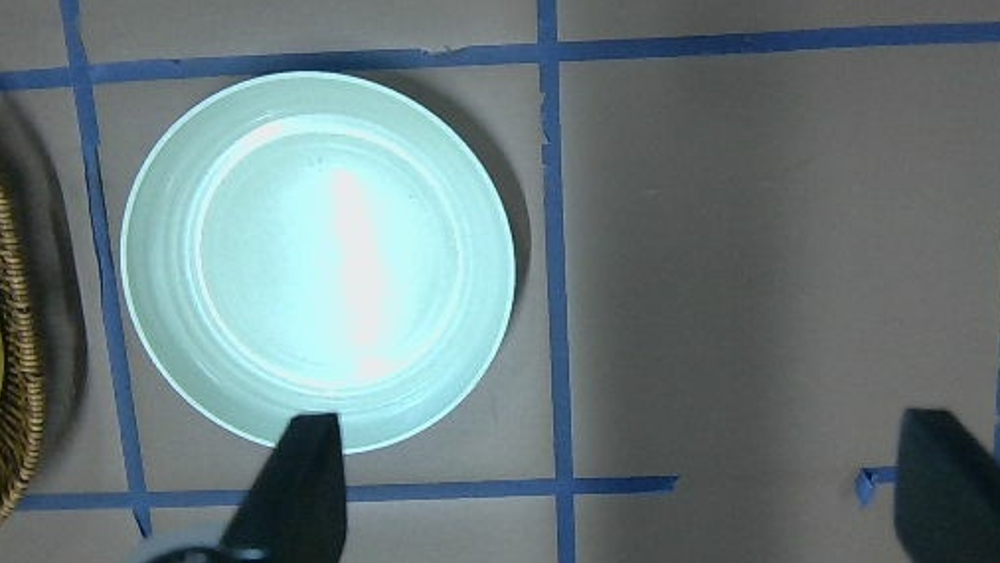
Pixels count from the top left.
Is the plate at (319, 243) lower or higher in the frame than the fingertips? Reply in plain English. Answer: In the frame, the plate at (319, 243) appears higher than the fingertips.
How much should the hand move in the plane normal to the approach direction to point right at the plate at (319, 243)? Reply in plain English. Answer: You'd move 138 mm left and 42 mm down.
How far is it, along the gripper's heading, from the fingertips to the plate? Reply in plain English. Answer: The plate is 313 mm ahead.
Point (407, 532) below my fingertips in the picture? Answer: Yes.
